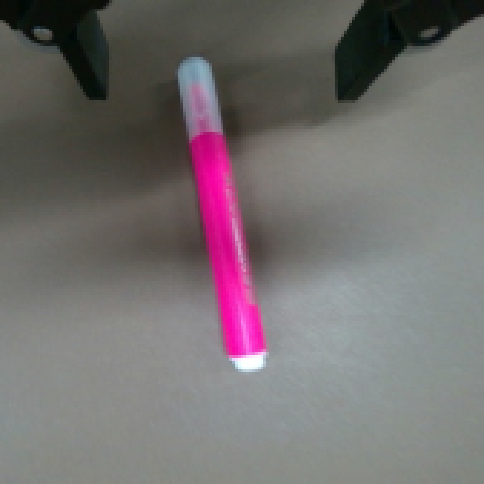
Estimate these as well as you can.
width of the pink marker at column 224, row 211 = 0.6 inches.
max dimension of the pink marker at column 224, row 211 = 5.0 inches.
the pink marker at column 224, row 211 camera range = 5.9 inches.
